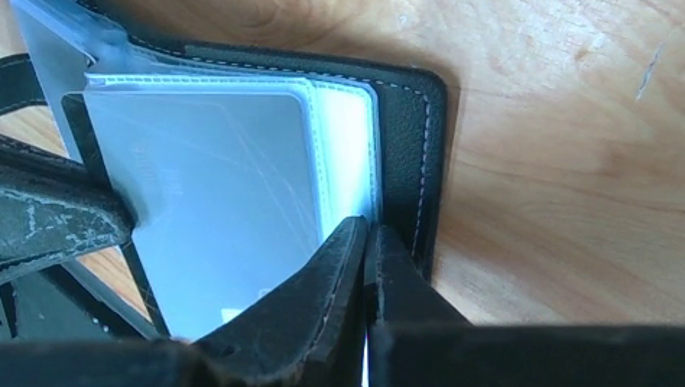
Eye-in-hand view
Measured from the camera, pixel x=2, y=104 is 0.215 m away.
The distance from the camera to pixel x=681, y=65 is 0.093 m.
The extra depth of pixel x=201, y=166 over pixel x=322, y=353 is 0.078 m.
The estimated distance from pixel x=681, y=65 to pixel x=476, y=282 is 0.067 m.
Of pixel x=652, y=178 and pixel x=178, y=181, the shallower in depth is pixel x=652, y=178.
